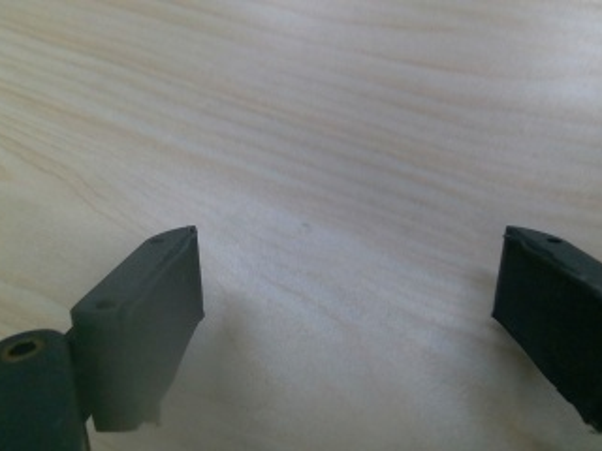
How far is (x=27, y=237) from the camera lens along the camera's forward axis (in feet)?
0.43

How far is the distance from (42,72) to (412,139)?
14.7 centimetres

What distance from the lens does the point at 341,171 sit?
0.13 meters

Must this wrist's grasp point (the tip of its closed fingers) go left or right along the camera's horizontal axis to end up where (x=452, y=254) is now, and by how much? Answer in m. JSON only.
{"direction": "right", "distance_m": 0.030}

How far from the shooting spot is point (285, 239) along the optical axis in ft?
0.40

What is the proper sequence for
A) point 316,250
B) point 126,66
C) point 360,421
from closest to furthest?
point 360,421, point 316,250, point 126,66

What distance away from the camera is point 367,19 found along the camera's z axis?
158 mm

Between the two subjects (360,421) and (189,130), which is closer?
(360,421)

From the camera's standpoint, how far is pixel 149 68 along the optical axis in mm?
159

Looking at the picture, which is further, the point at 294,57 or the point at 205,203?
the point at 294,57

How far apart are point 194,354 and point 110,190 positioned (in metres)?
0.06

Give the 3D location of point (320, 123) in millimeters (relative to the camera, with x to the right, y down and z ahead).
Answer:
(7, -35, 138)

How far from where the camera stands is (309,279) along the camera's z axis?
0.11 meters

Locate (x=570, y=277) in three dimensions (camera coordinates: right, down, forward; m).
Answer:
(0.046, 0.009, 0.068)

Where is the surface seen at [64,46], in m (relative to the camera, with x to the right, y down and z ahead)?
(-0.097, -0.074, 0.170)

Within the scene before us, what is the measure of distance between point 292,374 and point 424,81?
0.11 metres

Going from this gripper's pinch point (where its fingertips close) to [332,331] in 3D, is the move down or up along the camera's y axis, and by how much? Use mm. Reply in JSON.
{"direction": "down", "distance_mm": 22}

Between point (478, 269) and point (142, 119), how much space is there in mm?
122

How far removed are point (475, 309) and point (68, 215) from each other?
0.13 meters

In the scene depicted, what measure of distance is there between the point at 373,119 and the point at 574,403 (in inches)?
3.84

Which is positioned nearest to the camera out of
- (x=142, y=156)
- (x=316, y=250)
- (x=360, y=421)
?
(x=360, y=421)

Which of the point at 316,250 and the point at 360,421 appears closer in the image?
the point at 360,421

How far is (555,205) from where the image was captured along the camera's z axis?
116 millimetres

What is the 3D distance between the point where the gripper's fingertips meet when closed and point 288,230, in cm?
1.9

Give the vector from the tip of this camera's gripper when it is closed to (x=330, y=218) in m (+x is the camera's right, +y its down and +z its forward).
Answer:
(-0.003, -0.008, 0.010)

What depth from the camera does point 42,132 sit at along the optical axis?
0.15 m

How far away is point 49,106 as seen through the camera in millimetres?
155
